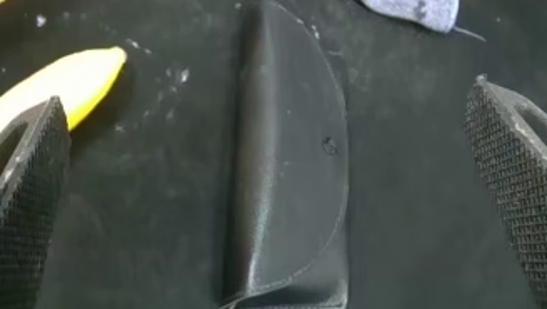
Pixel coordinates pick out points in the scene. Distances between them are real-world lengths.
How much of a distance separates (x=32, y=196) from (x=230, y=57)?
25.4 centimetres

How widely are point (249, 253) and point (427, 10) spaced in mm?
229

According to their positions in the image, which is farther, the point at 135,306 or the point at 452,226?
the point at 452,226

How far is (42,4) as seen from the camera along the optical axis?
30.8 cm

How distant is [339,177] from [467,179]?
0.109m

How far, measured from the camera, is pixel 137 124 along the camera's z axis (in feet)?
0.988

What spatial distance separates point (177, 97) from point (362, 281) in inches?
5.87

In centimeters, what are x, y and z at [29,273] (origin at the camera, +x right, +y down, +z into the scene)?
(-4.3, 2.1, 9.3)

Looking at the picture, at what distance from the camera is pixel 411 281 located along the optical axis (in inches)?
12.68

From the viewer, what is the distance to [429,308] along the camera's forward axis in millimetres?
320

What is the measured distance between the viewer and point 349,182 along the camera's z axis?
0.333m

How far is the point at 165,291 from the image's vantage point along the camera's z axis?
0.898 ft

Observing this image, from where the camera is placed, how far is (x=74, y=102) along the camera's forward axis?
26.9 cm

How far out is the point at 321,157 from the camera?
297mm

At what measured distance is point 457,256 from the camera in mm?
338

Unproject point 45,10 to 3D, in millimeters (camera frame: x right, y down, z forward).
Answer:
(-137, -86, 308)

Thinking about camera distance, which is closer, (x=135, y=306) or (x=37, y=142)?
(x=37, y=142)

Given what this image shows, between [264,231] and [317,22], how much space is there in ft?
0.557

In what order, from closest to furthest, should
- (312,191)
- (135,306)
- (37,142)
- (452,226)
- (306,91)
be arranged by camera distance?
(37,142) < (135,306) < (312,191) < (306,91) < (452,226)

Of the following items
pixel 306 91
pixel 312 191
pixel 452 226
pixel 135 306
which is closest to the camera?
pixel 135 306

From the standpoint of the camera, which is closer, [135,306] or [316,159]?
[135,306]

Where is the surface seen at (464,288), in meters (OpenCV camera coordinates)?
(0.111, 0.078, 0.332)

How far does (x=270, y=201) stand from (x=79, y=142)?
0.109m
